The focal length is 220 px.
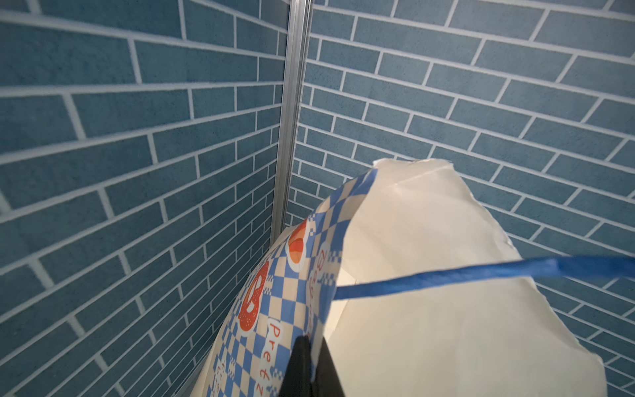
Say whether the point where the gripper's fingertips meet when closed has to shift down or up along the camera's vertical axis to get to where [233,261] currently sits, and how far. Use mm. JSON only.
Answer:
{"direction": "down", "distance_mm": 60}

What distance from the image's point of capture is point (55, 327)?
0.761 feet

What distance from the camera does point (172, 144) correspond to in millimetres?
287

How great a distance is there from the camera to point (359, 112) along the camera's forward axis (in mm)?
441

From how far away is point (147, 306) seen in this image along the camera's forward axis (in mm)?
342

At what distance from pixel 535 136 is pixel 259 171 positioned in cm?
51.8

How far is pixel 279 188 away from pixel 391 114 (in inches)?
12.04

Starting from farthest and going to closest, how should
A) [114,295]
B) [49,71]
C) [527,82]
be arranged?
1. [527,82]
2. [114,295]
3. [49,71]

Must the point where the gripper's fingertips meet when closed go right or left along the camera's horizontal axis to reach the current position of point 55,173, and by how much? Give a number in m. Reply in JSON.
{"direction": "left", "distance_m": 0.223}

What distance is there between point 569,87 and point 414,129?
8.49 inches

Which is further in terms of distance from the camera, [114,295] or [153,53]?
[114,295]

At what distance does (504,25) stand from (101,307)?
66.1 centimetres

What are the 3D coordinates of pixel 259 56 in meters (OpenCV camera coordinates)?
(-0.088, -0.252, 0.384)

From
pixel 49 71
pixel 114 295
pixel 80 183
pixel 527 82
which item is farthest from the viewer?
pixel 527 82

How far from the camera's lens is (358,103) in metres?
0.433

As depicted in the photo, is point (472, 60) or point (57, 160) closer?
point (57, 160)

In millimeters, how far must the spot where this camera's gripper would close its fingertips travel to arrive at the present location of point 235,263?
501

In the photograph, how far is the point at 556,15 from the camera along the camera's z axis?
1.024 feet

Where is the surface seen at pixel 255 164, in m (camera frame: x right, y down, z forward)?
(-0.120, -0.098, 0.481)

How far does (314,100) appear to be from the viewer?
1.487 ft

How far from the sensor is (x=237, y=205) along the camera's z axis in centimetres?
47.6

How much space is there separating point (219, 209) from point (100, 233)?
19.4 centimetres

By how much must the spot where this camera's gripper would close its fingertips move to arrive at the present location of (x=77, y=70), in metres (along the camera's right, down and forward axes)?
(-0.190, -0.160, 0.087)

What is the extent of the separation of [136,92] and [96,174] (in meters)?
0.087

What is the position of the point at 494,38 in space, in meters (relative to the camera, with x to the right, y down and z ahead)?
(0.281, -0.249, 0.340)

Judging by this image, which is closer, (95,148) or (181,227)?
(95,148)

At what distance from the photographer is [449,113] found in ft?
1.310
